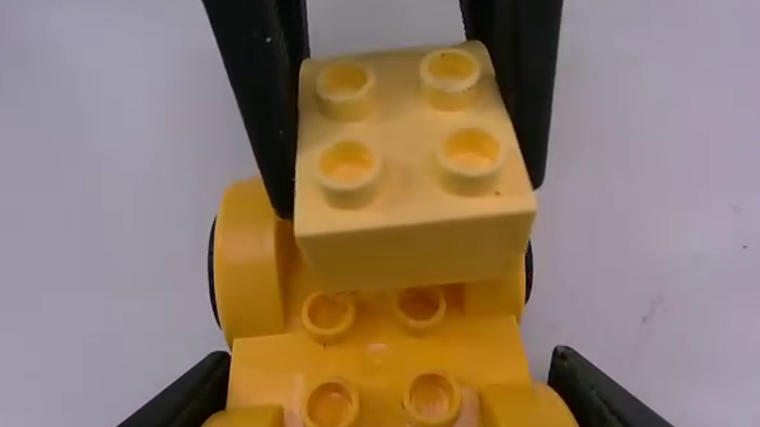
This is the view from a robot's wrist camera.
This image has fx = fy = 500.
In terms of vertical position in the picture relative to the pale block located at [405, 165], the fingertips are further down.
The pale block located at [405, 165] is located 1.8in from the end effector's fingertips.
